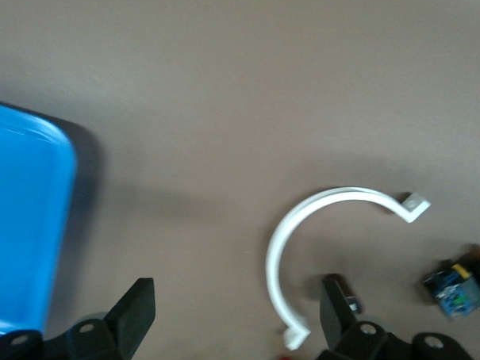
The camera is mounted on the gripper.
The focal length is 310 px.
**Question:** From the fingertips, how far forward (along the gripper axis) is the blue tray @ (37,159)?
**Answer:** 14.1 centimetres

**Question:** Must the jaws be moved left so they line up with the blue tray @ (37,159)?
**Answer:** yes

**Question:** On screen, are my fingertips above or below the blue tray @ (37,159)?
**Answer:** below

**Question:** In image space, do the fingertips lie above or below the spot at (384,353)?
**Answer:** above

